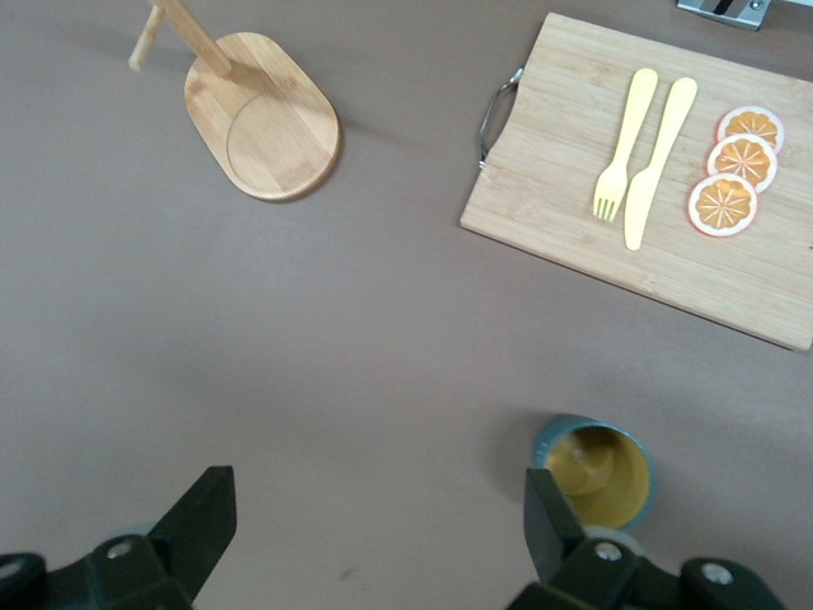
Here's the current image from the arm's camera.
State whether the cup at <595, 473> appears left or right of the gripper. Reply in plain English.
Confirmed: right.
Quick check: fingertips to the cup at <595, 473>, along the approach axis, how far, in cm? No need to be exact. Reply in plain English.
That'd be 26cm.
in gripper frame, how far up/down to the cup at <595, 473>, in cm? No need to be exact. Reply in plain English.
Move 10cm down.
